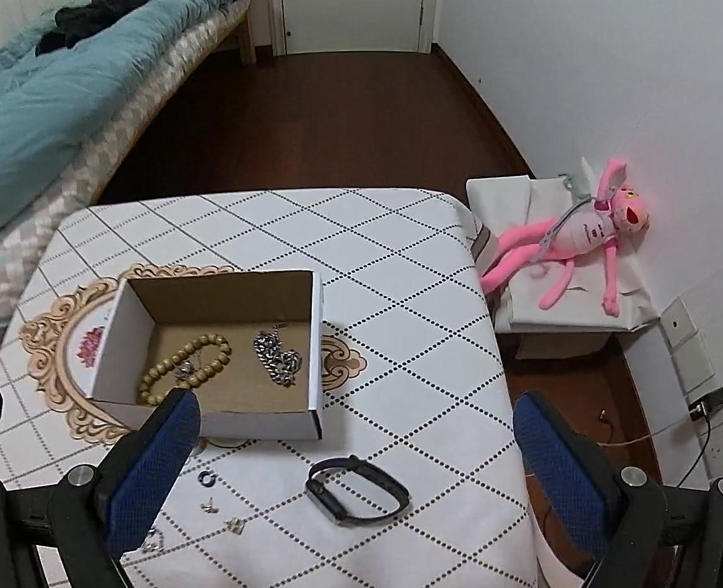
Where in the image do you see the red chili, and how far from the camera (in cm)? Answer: no red chili in view
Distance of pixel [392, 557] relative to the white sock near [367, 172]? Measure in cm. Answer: white sock not visible
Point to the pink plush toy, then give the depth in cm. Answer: [574, 238], 72.0 cm
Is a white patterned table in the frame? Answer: yes
